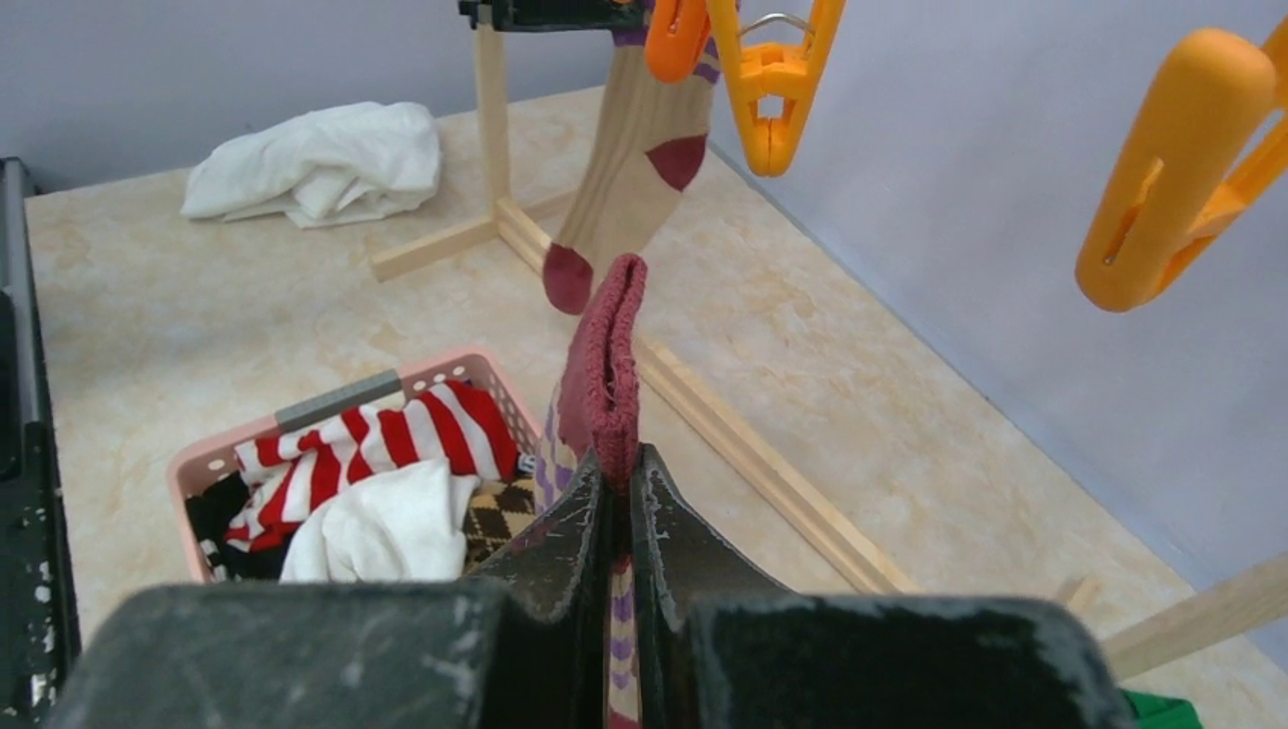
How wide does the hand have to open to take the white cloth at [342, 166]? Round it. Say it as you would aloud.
eleven centimetres
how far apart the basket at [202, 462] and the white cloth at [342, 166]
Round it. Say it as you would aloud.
thirty-five centimetres
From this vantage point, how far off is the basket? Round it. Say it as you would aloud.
forty centimetres
